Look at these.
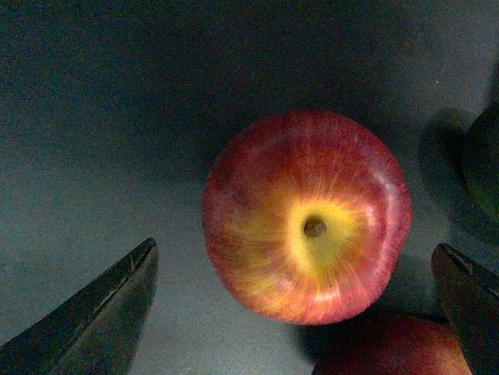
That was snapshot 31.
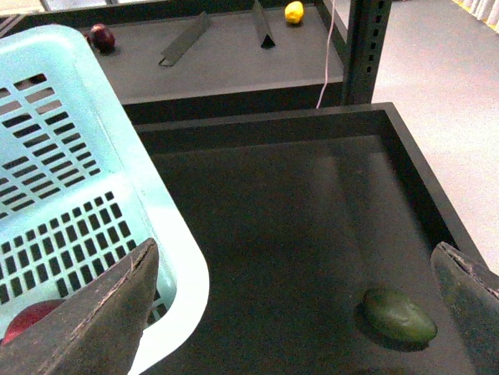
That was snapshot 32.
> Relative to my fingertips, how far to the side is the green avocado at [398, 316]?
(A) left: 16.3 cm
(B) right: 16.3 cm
(B)
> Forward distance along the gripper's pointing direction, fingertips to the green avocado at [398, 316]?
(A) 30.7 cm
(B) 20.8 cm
(B)
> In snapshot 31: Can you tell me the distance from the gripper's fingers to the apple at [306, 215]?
1.2 cm
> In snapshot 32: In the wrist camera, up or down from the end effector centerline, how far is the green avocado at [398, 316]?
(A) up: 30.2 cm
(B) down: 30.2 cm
(B)
